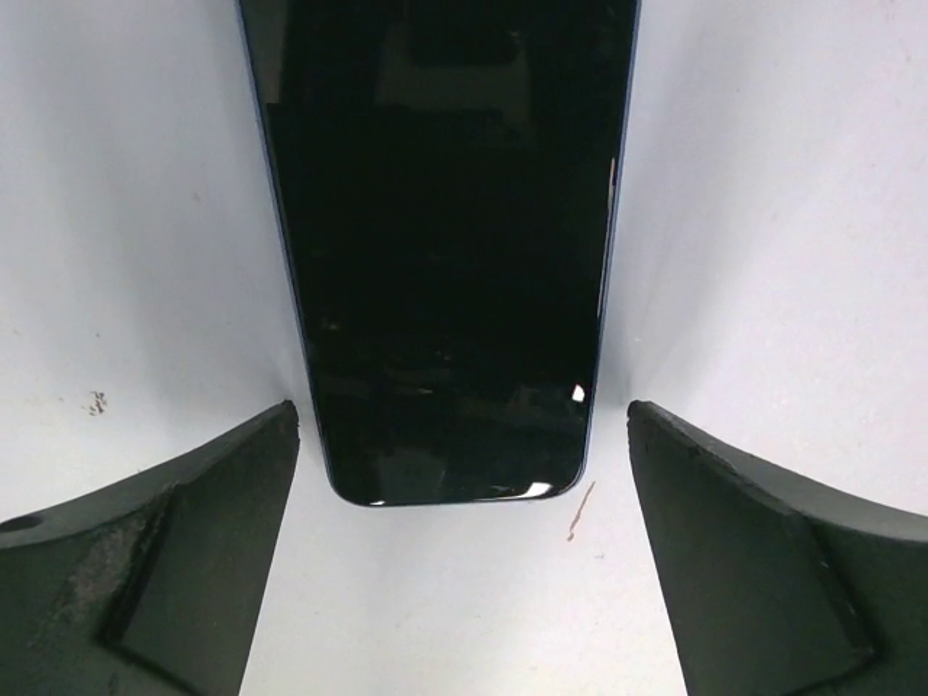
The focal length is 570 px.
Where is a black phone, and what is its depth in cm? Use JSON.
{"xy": [445, 131], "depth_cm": 11.0}
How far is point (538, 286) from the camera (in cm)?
12.8
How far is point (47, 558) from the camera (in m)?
0.062
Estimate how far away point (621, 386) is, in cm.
15.1
